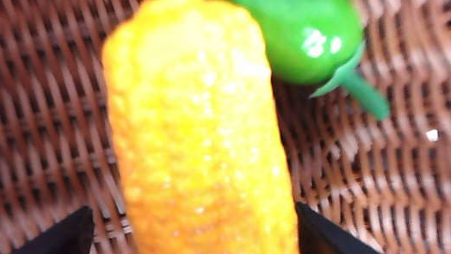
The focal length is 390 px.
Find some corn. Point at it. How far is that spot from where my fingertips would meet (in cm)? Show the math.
Where the fingertips would meet: pixel (197, 215), depth ≈ 12.3 cm
Corn: pixel (203, 170), depth ≈ 9.3 cm
Ahead = object depth − fingertip depth = 9.3 − 12.3 = -3.0 cm
Right of the fingertips ≈ 0.1 cm
Down from the fingertips ≈ -1.8 cm
Distance = √(ahead² + right² + down²) = √((-3.0)² + 0.1² + (-1.8)²) = 3.5 cm
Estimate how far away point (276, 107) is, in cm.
14.7
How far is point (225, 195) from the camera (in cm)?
9.4
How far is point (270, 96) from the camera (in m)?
0.103
